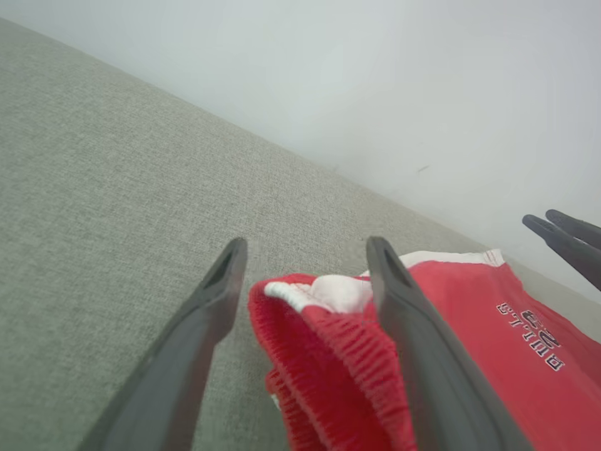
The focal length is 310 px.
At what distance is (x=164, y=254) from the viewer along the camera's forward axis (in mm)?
146

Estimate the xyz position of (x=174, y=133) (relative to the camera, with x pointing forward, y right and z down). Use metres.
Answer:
(0.220, -0.091, -0.067)

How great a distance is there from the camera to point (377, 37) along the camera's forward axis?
358 mm

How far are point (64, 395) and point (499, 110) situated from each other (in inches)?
19.85

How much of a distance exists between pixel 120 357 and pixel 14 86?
18.2 cm

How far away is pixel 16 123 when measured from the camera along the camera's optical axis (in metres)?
0.158

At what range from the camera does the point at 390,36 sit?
1.167 feet

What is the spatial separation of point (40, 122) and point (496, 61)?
457 millimetres

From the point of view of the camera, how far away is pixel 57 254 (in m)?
0.122

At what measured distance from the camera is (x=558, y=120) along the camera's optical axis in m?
0.397

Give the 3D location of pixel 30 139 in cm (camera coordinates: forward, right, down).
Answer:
(15.4, -14.1, -4.5)

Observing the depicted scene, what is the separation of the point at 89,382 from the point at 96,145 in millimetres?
133

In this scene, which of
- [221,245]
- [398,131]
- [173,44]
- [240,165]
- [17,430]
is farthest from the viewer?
[398,131]

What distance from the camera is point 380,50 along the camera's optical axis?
0.365 meters

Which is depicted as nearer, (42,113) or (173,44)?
(42,113)

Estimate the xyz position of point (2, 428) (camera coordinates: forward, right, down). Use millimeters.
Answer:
(81, -89, 61)

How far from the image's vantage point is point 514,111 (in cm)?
39.4

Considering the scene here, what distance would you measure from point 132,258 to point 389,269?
0.375ft

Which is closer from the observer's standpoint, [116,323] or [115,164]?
[116,323]

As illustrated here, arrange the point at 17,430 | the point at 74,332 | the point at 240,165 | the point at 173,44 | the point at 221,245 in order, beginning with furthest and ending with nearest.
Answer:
the point at 173,44
the point at 240,165
the point at 221,245
the point at 74,332
the point at 17,430

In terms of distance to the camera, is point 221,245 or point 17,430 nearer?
point 17,430

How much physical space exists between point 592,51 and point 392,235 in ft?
1.146

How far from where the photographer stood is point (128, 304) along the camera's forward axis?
0.122m
